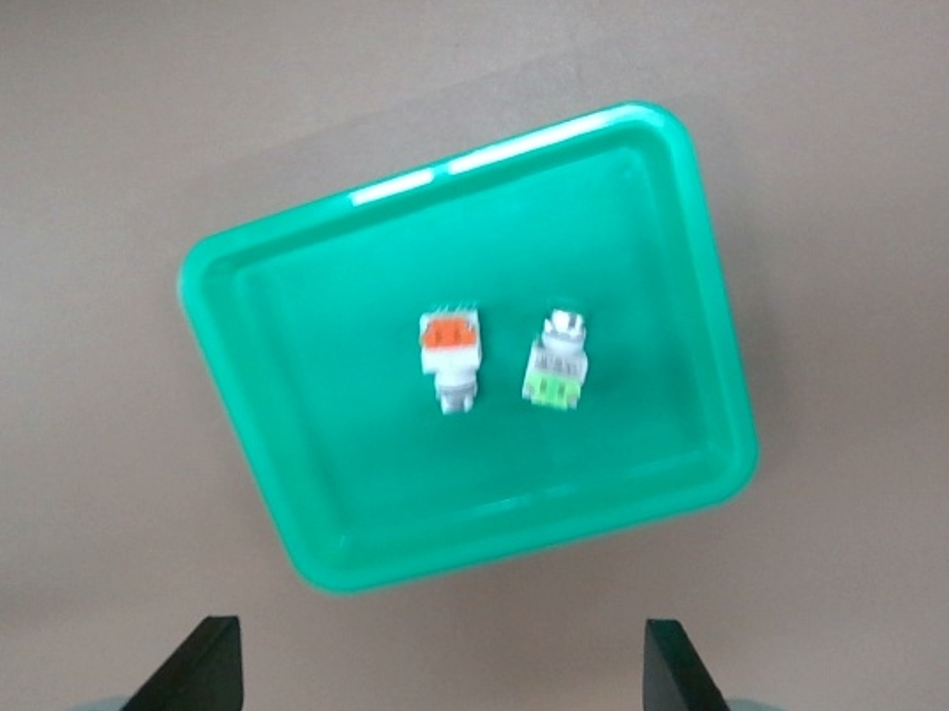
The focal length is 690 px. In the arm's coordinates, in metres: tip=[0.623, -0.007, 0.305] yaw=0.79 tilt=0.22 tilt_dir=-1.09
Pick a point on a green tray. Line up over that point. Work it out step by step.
Green tray: at (579, 214)
Going straight down, the gripper lands at: (502, 335)
Offset right in the image: about 0.050 m
Offset up in the image: about 0.079 m
Image right, in the arm's axes = (cos(yaw), sin(yaw)) = (cos(0.79), sin(0.79)) = (0.704, 0.710)
Image up, in the arm's axes = (-sin(yaw), cos(yaw)) = (-0.710, 0.704)
Move = offset right * image right + offset up * image up = 0.050 * (0.704, 0.710) + 0.079 * (-0.710, 0.704) = (-0.021, 0.091) m
Goal = tip + move = (0.623, -0.007) + (-0.021, 0.091) = (0.602, 0.084) m
Distance to move = sqrt((-0.021)^2 + 0.091^2) = 0.093 m
Lined up before the move (within 0.02 m)? 0.093 >= 0.02, so no
